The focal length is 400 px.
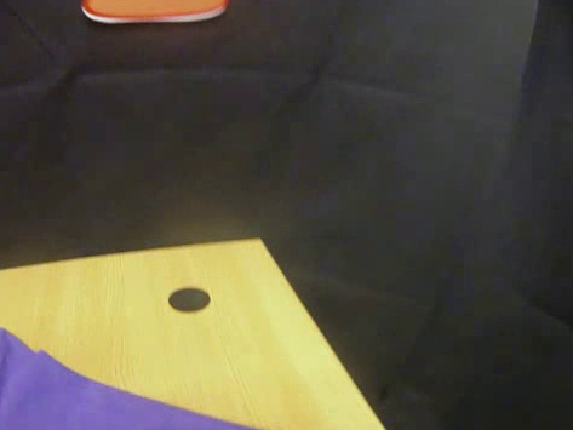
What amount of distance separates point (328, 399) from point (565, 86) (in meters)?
0.645

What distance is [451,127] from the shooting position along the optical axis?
1.938 feet

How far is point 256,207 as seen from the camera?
1.972ft

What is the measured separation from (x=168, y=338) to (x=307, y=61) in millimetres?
424

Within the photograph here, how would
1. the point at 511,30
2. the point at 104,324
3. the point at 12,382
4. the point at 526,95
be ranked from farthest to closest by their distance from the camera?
the point at 526,95 → the point at 511,30 → the point at 104,324 → the point at 12,382

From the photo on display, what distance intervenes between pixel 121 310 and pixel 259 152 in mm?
303

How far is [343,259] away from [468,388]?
17.24 inches

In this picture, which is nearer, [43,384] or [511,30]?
[43,384]

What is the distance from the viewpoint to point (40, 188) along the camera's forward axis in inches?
17.69

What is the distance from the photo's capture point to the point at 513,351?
0.614 metres

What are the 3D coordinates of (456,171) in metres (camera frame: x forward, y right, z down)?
(0.643, 0.295, -0.099)

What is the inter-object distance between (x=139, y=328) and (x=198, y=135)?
0.285m

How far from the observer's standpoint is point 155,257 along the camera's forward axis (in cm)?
59.7

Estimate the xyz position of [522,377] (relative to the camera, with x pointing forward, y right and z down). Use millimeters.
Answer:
(590, 462, 331)

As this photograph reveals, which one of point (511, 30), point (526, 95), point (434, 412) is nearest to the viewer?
point (511, 30)

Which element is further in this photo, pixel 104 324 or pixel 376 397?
pixel 376 397

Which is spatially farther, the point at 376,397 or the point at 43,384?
the point at 376,397

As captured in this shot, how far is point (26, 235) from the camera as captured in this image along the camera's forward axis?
0.482 m

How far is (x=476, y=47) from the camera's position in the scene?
512mm

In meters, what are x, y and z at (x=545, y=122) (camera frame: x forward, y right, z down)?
(0.542, 0.426, -0.205)

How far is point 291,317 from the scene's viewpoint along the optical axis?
480mm

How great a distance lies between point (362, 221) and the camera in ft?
2.128

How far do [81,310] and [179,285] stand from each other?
0.146 m
